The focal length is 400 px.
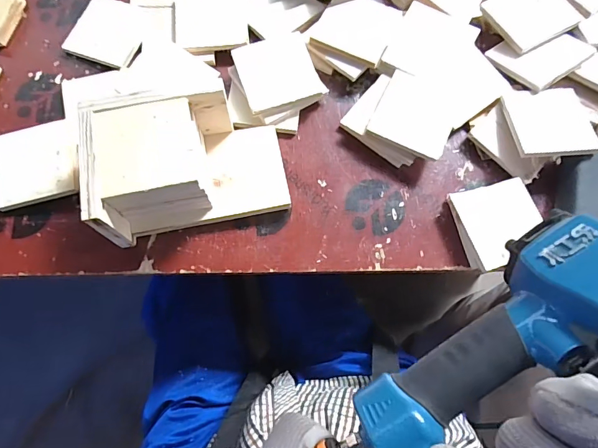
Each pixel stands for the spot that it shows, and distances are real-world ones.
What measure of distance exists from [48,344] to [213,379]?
0.845 metres

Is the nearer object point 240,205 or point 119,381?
point 240,205

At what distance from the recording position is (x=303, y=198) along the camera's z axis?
18.46 inches

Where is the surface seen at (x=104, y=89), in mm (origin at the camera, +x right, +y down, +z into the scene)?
(-228, -158, 473)

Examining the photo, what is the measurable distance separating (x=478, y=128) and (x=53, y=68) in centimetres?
53.4

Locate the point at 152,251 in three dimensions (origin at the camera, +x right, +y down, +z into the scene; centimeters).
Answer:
(-16.1, 3.0, 44.3)

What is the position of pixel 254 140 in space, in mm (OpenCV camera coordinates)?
(-53, -99, 475)

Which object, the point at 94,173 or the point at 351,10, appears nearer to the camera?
the point at 94,173

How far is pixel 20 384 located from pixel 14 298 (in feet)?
0.749

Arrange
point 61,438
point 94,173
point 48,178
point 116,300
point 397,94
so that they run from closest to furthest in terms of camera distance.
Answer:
1. point 94,173
2. point 48,178
3. point 397,94
4. point 61,438
5. point 116,300

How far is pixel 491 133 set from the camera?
488mm

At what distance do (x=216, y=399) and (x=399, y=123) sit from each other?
0.401m

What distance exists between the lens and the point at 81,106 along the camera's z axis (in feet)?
1.270

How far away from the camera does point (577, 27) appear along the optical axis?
507 mm

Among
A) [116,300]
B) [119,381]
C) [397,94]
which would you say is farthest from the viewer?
[116,300]

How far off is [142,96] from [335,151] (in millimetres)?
222

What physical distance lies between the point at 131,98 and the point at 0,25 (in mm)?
268

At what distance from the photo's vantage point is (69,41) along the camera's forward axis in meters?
0.505

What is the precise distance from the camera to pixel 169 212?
423 mm

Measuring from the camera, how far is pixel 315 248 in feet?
1.482

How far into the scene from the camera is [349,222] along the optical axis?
46.4 cm

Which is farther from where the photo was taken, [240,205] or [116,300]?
[116,300]

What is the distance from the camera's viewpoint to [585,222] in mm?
218
